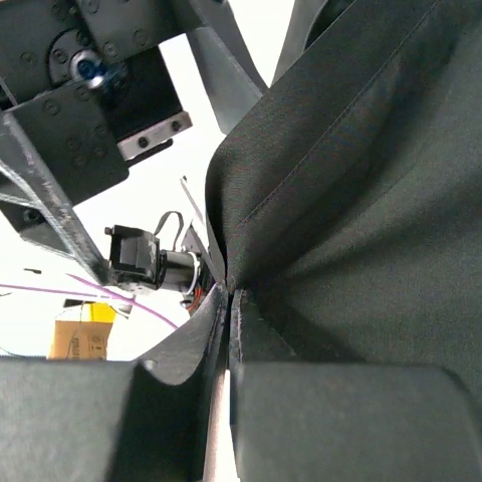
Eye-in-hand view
Does the fabric at 401,202 lie left or right of the jaws?
right
What forward advance puts the fingertips level with the fabric at 401,202 in centimetres? Just the number.
3.0
